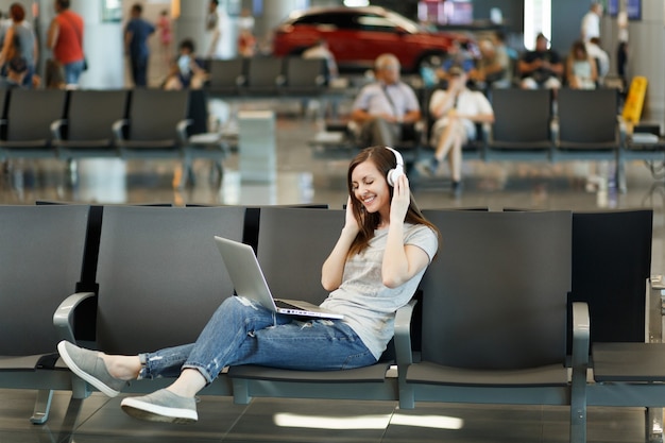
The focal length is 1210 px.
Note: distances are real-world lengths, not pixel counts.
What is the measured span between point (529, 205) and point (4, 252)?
5.80 meters

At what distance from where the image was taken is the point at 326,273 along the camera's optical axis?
4.18 meters

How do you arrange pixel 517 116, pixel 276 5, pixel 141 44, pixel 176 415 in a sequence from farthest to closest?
pixel 276 5 > pixel 141 44 > pixel 517 116 > pixel 176 415

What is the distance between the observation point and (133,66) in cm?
1970

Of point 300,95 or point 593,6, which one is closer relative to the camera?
point 300,95

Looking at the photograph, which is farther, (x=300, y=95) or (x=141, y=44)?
(x=141, y=44)

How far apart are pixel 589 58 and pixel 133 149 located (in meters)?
7.74

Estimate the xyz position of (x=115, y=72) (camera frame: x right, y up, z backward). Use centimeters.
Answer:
(-327, 224, -1814)

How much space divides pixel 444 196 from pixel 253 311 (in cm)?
643

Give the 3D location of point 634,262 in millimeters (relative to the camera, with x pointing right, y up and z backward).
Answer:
(1048, -144, -4184)

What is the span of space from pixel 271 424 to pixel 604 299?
1.31m

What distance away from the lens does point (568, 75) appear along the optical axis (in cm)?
1493

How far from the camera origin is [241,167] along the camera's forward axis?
10.9 metres

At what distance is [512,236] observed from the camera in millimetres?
4176

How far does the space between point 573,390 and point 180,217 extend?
157 centimetres

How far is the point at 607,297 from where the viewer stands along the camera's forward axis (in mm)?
4227

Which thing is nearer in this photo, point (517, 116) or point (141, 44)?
point (517, 116)

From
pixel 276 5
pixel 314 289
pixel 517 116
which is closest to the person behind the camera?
pixel 314 289

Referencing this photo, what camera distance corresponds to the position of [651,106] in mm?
14805

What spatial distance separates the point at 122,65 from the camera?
18516 mm

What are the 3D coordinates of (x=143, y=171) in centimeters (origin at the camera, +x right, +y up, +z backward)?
(-193, 51, -1233)

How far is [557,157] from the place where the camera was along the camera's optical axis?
10.4 m

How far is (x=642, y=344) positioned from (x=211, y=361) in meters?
1.46
